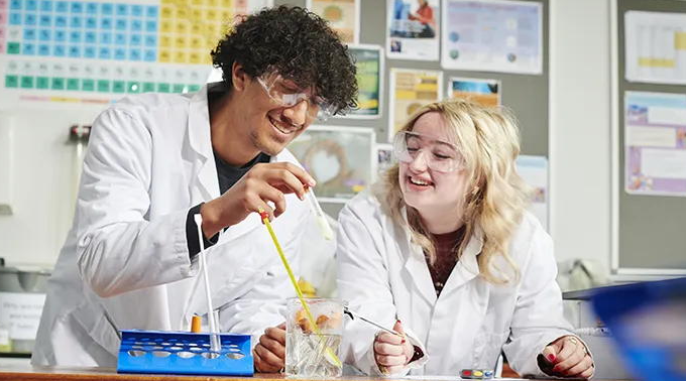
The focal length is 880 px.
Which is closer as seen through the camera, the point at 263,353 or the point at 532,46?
the point at 263,353

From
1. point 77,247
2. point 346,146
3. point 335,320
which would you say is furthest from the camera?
point 346,146

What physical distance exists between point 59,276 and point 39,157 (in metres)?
1.44

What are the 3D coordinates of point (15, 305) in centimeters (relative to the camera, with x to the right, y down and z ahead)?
(-117, 41, 310)

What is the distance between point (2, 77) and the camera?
3.32 metres

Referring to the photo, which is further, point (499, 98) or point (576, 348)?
point (499, 98)

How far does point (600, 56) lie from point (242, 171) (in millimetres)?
2154

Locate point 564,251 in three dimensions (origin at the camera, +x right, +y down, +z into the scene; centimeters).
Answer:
(91, 25, 360)

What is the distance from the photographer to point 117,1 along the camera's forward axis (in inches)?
135

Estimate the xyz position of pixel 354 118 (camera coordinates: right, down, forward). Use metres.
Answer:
(0.05, -0.29, 3.52)

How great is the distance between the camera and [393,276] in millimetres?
2092

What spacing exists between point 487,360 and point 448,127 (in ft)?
1.91

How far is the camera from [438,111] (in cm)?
219

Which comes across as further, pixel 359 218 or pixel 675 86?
pixel 675 86

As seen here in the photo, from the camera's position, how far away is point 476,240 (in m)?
2.09

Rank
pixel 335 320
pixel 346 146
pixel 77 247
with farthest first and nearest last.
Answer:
pixel 346 146 → pixel 77 247 → pixel 335 320

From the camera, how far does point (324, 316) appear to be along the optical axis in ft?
5.13

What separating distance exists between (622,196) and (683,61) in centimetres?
65

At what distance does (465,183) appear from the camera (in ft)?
7.01

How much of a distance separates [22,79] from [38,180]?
0.40 m

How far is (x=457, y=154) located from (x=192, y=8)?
1.73m

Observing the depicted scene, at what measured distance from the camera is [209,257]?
2.03 m

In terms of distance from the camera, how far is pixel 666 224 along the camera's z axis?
3.69 metres
